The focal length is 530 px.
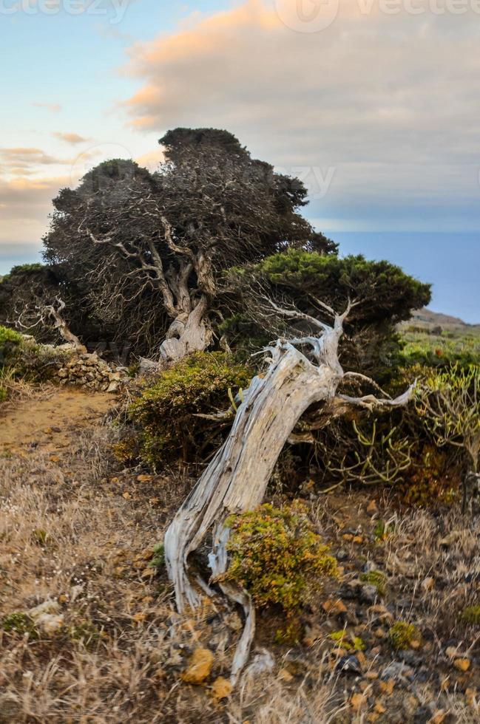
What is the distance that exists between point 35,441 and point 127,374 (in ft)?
16.6

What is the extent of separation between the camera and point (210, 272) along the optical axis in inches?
679

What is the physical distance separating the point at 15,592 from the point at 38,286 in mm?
17432

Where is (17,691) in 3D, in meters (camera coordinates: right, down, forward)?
(-1.36, 2.02, 3.26)

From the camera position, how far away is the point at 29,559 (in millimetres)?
4738

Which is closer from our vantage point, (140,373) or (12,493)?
(12,493)

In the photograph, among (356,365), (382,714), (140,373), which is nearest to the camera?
(382,714)

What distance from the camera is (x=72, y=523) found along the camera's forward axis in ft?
17.7

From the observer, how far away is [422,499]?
649 cm

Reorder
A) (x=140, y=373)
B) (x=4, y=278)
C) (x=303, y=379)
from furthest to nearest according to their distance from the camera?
(x=4, y=278) → (x=140, y=373) → (x=303, y=379)

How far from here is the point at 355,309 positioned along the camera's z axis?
367 inches

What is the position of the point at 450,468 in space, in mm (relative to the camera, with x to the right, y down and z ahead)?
(2704, 1376, 6867)

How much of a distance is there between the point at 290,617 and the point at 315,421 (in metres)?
2.68

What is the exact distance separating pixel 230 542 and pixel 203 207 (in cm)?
1370

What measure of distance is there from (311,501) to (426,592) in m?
1.92

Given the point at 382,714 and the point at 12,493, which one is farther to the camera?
the point at 12,493

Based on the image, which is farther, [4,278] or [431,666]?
[4,278]

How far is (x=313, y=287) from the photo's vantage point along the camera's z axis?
945cm

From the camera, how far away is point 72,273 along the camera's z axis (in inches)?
774

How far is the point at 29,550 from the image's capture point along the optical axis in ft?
16.0

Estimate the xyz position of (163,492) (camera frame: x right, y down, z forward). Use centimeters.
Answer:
(-94, 160, 655)

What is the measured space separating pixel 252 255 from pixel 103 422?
32.5 ft

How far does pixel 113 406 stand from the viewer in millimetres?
10656
